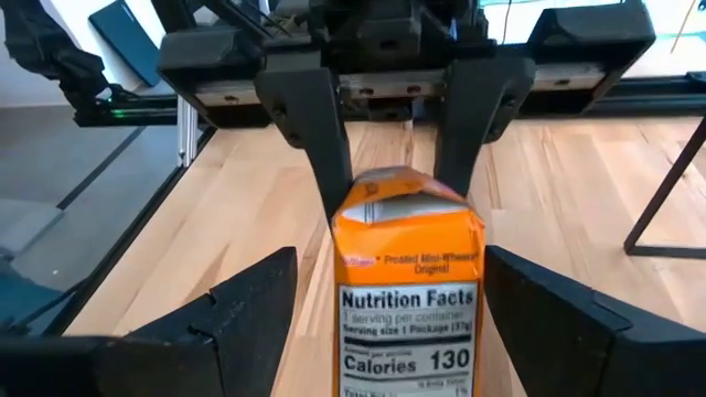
Straight-line distance, gripper fingertips to the orange box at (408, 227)? I need it in centimeters.

2.3 centimetres.

